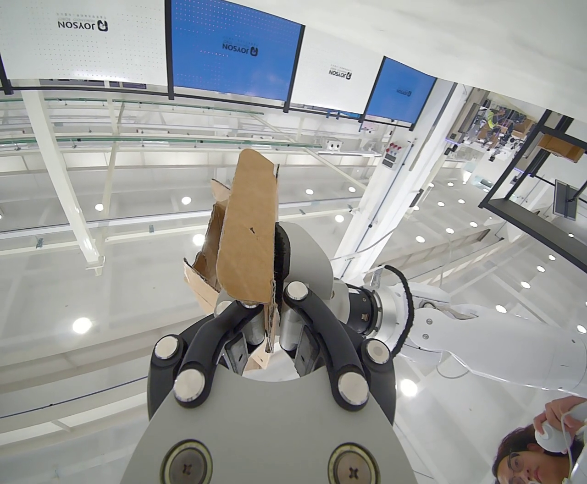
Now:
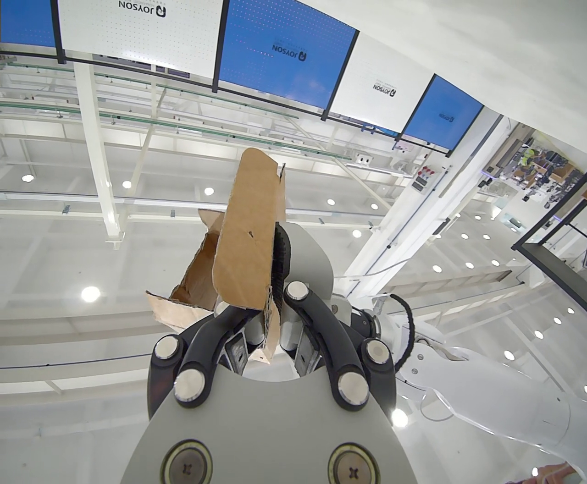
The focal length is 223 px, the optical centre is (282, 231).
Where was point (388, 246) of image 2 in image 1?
[369, 226]
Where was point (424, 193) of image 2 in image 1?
[395, 169]
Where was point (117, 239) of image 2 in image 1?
[98, 264]
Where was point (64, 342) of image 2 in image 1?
[64, 378]
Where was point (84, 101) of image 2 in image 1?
[38, 128]
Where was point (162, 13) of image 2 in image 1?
[104, 28]
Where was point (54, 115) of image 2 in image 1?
[11, 148]
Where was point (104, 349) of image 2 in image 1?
[106, 377]
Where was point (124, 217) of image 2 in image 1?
[101, 241]
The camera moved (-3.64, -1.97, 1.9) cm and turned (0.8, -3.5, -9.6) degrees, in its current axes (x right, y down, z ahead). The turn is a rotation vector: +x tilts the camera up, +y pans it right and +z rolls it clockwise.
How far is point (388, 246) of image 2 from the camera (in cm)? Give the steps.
Same point in image 1: (369, 226)
Lens distortion: small
Without the rotation = (369, 226) rotated by (-0.8, 3.5, 9.6) degrees = (384, 245)
Shift in x = 384 - 388 = -4 px, too small to triangulate
Depth by eye ~ 314.3 cm
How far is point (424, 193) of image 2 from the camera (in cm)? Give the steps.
Same point in image 1: (395, 169)
Lens distortion: too large to triangulate
Depth by eye ~ 260.2 cm
